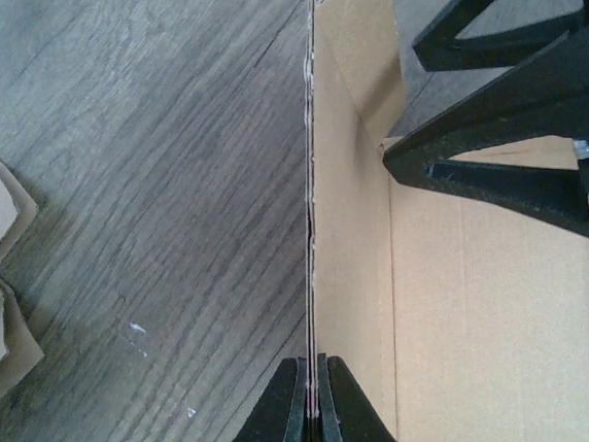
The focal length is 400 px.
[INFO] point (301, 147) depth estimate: 26.6 centimetres
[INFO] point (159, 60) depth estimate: 28.7 centimetres
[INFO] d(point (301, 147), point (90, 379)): 20.2 centimetres
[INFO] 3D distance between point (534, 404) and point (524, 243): 9.1 centimetres
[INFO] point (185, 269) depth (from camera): 26.3 centimetres
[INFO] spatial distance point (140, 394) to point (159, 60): 22.4 centimetres
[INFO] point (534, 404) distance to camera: 21.8 centimetres
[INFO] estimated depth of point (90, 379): 25.9 centimetres
